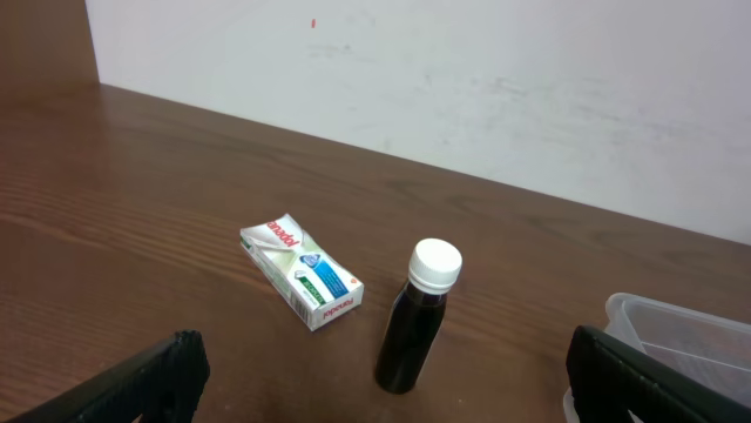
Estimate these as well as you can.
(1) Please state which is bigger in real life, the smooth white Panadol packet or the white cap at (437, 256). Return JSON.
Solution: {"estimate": "smooth white Panadol packet"}
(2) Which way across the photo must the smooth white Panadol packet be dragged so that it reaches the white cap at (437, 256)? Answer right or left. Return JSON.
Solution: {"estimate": "right"}
